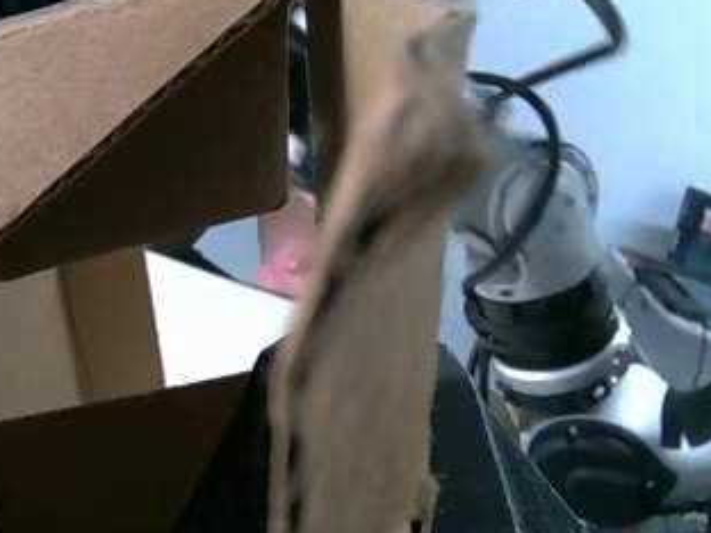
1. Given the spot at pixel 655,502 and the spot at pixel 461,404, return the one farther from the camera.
spot at pixel 655,502
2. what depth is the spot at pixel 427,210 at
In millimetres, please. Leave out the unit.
76
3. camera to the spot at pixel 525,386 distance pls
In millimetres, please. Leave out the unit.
434
